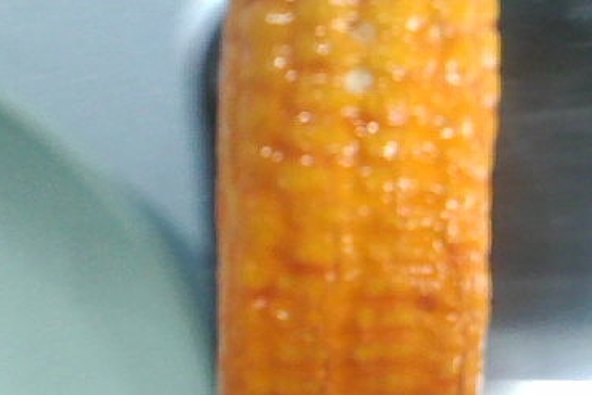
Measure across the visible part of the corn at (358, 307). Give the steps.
True span ≈ 3.3 cm
Opposite edges: (220, 307), (488, 307)
Span in the image = 488 - 220 = 268 px
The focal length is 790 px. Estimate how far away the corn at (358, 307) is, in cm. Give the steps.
Distance from the camera = focal length × true span / span in the image = 790 × 3.3 / 268 = 9.7 cm
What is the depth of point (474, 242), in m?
0.10
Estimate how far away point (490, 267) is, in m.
0.16
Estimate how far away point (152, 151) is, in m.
0.18
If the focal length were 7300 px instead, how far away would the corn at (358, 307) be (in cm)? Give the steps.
Distance from the camera = focal length × true span / span in the image = 7300 × 3.3 / 268 = 89.9 cm
